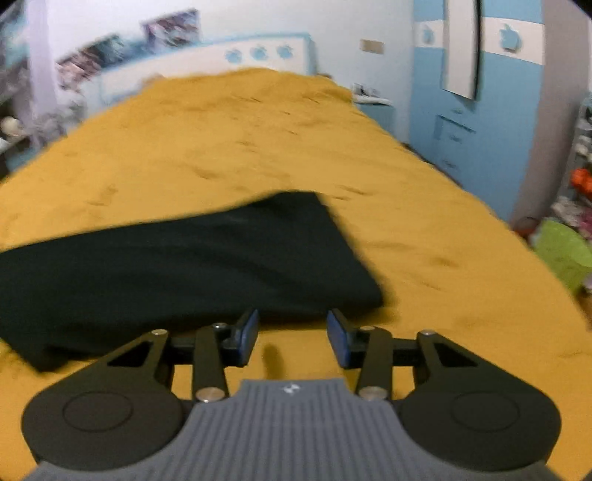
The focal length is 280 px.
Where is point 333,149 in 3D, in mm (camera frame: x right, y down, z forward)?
(73, -180, 482)

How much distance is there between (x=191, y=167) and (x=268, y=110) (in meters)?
0.554

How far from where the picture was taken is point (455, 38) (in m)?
1.021

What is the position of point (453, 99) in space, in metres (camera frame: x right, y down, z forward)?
(0.948, -0.881, 1.264)

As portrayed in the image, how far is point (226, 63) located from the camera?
146.6 cm

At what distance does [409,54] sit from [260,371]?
2.176 m

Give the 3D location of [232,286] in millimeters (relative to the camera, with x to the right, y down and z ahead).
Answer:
(-38, 24, 165)

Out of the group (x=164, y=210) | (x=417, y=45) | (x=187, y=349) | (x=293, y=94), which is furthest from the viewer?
(x=417, y=45)

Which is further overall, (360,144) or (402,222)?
(360,144)

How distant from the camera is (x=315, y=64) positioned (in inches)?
61.24

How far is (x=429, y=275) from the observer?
0.197 metres

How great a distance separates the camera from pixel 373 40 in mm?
1449

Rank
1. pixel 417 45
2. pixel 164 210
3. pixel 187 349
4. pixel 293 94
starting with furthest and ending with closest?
pixel 417 45 > pixel 293 94 > pixel 164 210 > pixel 187 349

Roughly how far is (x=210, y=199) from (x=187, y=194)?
0.045m

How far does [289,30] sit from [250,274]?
188.3 centimetres

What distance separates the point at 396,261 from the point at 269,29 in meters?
1.855

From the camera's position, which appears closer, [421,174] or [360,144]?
[421,174]

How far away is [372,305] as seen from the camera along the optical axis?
152 millimetres

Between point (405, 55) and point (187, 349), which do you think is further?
point (405, 55)

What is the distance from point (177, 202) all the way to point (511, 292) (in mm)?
386

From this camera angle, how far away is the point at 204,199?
0.341m

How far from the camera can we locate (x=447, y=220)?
0.263 m

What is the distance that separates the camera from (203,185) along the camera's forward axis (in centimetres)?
37.9
